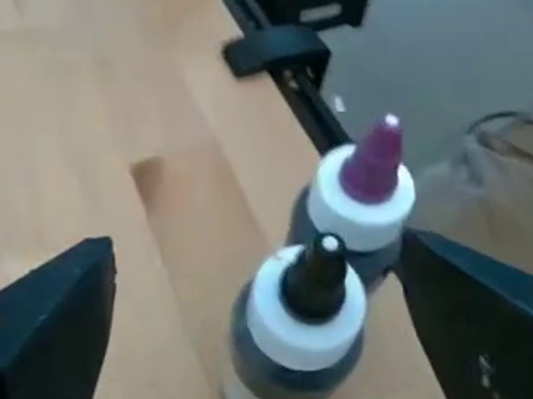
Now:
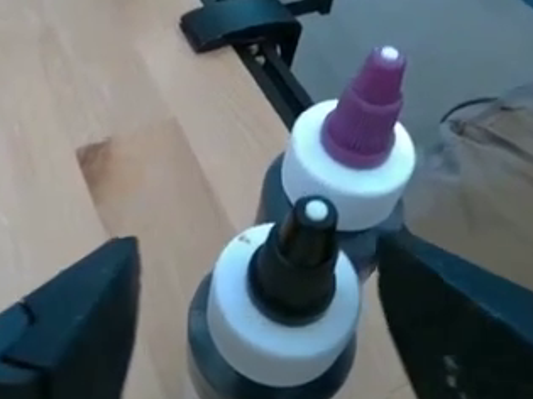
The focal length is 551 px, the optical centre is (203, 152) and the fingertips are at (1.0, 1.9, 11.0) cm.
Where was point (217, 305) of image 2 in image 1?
[254, 307]
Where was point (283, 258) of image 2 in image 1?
[306, 274]
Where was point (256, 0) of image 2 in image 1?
[290, 29]
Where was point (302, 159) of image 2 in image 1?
[324, 195]
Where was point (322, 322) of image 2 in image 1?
[336, 322]
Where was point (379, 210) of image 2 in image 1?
[386, 236]
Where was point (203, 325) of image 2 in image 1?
[243, 322]
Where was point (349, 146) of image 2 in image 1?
[360, 188]
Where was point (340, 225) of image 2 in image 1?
[353, 249]
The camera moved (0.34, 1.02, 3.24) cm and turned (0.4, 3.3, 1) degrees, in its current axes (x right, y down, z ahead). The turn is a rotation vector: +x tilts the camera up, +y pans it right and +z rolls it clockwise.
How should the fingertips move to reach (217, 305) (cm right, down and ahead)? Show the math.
In image 1: (254, 307)
Lens distortion: small
Without the rotation = (254, 307) rotated by (-0.4, -3.3, -1) degrees = (225, 310)
Parallax in x = 225 - 217 = 8 px, too small to triangulate
Estimated depth: about 9.5 cm
Right of the camera = (x - centre x) * depth / focal length = (217 - 203) * 9.5 / 551 = 0.2 cm
Down from the camera = (y - centre y) * depth / focal length = (305 - 152) * 9.5 / 551 = 2.6 cm
From the fingertips = (right, down, depth) - fingertips = (0.2, 2.6, 9.5) - (1.0, 1.9, 11.0) = (-0.8, 0.7, -1.5) cm
Would closing now pinch that exact spot? yes
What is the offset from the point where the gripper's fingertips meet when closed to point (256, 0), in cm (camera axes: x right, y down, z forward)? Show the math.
In image 1: (290, 29)
Lens distortion: small
Without the rotation = (290, 29) rotated by (-0.4, -3.3, -1) degrees = (256, 33)
Parallax in y = 33 - 0 = 33 px
Pixels from centre = 33 - 152 = -119 px
Depth = (focal length * move down - pixels from centre * move ahead) / parallax = (551 * 1.02 - (-119) * 3.24) / 33 = (562.02 - (-385.56)) / 33 = 947.58 / 33 = 28.7 cm
Right of the camera = (x - centre x) * depth / focal length = (256 - 203) * 28.7 / 551 = 2.8 cm
Down from the camera = (y - centre y) * depth / focal length = (0 - 152) * 28.7 / 551 = -7.9 cm
From the fingertips = (right, down, depth) - fingertips = (2.8, -7.9, 28.7) - (1.0, 1.9, 11.0) = (1.8, -9.8, 17.7) cm
Would closing now pinch that exact spot? no
